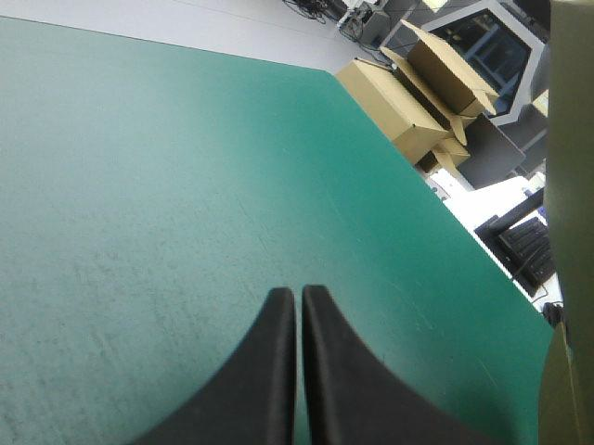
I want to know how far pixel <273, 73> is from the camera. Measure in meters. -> 0.795
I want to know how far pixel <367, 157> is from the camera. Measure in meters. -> 0.792
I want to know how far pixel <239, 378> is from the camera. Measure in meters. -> 0.076
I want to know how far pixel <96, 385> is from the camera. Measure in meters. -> 0.302
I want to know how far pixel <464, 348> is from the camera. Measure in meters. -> 0.573
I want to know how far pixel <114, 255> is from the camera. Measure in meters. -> 0.374
